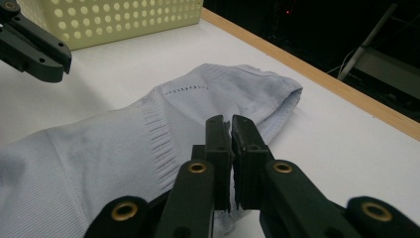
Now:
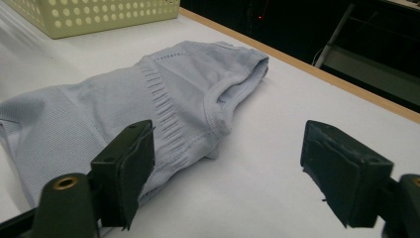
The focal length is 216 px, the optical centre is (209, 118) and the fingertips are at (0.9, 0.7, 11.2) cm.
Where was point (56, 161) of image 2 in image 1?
out of view
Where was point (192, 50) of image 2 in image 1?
[212, 75]
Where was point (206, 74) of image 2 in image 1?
[226, 112]
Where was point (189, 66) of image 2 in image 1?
[206, 104]
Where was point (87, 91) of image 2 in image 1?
[79, 149]
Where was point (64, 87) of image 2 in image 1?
[57, 133]
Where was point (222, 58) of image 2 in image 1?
[246, 85]
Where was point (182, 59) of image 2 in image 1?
[199, 93]
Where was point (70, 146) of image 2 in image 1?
[47, 234]
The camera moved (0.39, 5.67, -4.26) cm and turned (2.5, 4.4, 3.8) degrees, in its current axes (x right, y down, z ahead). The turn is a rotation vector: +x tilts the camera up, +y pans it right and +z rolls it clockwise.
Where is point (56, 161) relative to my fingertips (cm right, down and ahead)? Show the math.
Match in image 1: out of view, so can't triangulate
Depth ≈ 14.6 cm
Right of the camera = (x − centre x) × depth / focal length = (56 − 209) × 14.6 / 216 = -10.3 cm
Down from the camera = (y − centre y) × depth / focal length = (161 − 118) × 14.6 / 216 = 2.9 cm
Offset = (right, down, depth) − fingertips = (-10.3, 2.9, 14.6) − (0.9, 0.7, 11.2) = (-11.2, 2.2, 3.4) cm
Between the fingers? no
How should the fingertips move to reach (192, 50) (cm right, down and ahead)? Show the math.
Match in image 1: (212, 75)
Lens distortion: small
With the camera's turn undone = (212, 75) rotated by (-2.5, -4.4, -3.8) degrees = (193, 85)
Disparity in y = 85 − 50 = 35 px
Pixels from centre = 85 − 118 = -33 px
Depth = (focal length × move down − pixels from centre × move ahead) / disparity = (216 × 5.67 − (-33) × (-4.26)) / 35 = (1224.72 − 140.58) / 35 = 1084.14 / 35 = 31.0 cm
Right of the camera ≈ -2.4 cm
Down from the camera ≈ -9.9 cm
Offset = (right, down, depth) − fingertips = (-2.4, -9.9, 31.0) − (0.9, 0.7, 11.2) = (-3.3, -10.6, 19.8) cm
Between the fingers? no
